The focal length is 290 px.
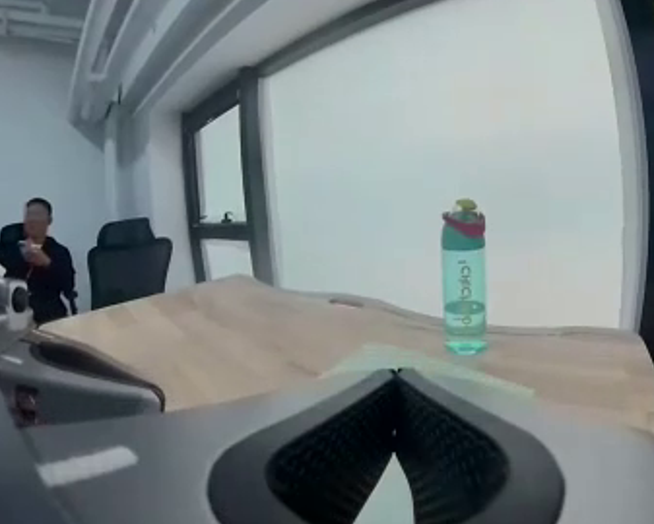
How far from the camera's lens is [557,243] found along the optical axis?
66.3cm

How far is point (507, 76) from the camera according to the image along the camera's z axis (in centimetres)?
64.8

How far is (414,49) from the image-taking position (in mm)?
836

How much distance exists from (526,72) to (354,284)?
1.020 metres

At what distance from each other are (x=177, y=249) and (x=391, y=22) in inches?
80.70

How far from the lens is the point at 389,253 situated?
3.601 ft

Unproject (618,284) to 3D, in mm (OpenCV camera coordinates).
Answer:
(783, 89, 561)

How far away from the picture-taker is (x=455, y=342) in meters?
0.471

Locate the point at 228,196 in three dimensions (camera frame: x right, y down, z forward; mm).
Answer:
(-641, -401, 1859)

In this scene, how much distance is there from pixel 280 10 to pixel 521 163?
1.045 m

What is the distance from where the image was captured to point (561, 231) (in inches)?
25.51

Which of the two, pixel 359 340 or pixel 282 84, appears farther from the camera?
pixel 282 84

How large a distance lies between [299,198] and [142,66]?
152.7cm

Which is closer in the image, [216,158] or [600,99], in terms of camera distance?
[600,99]

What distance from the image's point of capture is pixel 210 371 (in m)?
0.535

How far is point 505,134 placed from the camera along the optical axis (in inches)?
27.51

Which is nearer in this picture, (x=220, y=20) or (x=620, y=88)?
(x=620, y=88)
